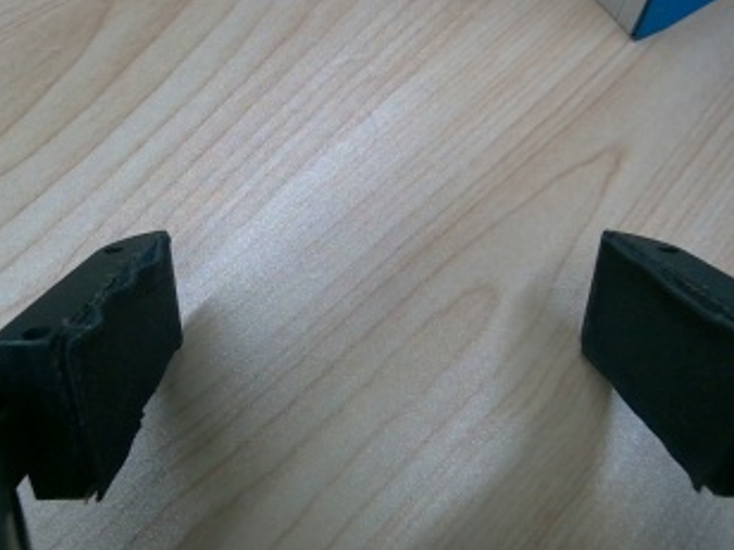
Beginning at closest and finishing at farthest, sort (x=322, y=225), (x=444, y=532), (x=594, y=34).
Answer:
(x=444, y=532), (x=322, y=225), (x=594, y=34)

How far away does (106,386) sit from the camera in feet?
0.217

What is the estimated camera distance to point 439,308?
4.12 inches

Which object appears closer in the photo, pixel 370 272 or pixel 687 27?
pixel 370 272

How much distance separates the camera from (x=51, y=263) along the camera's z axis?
105mm

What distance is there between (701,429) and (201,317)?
0.084 meters

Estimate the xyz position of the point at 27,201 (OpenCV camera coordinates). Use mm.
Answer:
(-75, -16, 111)

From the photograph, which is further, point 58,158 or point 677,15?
point 677,15

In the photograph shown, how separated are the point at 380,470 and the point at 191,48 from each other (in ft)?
0.365

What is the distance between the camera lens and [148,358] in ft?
0.259

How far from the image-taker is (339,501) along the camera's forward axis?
0.292 feet

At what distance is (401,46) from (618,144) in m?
0.058

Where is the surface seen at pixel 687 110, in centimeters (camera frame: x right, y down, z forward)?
(7.8, -4.0, 12.9)

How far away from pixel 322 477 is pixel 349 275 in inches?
1.55

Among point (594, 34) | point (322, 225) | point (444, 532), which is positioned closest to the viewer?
point (444, 532)

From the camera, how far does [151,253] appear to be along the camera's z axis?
0.081 m

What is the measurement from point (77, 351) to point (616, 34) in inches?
5.77

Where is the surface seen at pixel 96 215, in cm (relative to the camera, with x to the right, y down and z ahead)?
(-5.9, -1.3, 11.0)

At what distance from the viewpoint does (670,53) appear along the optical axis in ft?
0.448

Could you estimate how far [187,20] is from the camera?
135 mm

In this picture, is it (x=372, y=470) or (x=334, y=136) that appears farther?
(x=334, y=136)

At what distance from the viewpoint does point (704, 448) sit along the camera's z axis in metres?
0.066

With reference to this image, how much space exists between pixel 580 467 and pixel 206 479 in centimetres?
6.6
